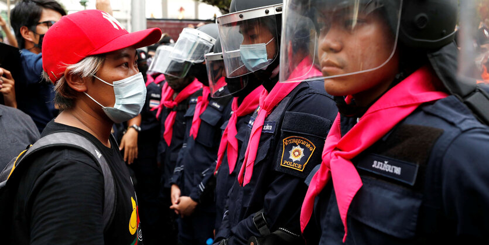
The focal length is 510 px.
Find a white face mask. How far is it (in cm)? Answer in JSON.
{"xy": [125, 98], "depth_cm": 116.4}
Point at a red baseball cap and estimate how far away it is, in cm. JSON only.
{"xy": [88, 40], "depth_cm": 108.1}
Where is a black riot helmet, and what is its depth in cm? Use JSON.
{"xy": [187, 51], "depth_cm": 214.7}
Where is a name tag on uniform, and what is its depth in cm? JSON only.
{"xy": [390, 167], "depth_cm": 83.9}
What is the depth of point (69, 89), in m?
1.11
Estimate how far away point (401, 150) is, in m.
0.83
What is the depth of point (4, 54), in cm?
160.9
